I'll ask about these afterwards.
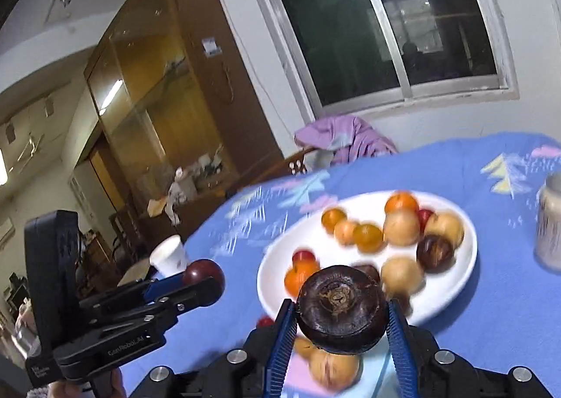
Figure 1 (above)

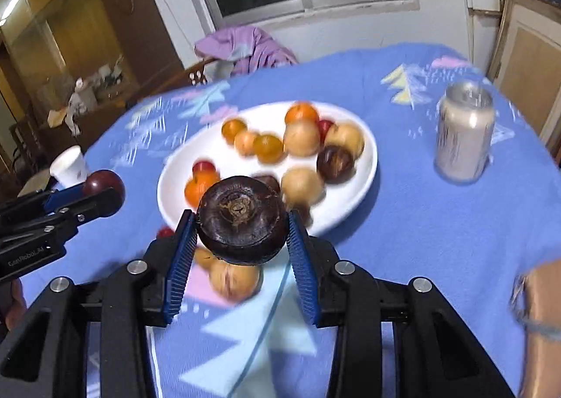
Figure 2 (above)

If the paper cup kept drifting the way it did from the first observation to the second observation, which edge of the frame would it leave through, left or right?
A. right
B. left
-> B.
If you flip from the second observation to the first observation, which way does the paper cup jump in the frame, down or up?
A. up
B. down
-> B.
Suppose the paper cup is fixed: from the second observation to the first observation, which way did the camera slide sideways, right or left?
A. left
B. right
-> A.
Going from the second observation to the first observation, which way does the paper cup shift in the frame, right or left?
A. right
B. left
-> A.
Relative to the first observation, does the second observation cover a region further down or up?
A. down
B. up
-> A.
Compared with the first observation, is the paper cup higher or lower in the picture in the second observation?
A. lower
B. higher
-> B.
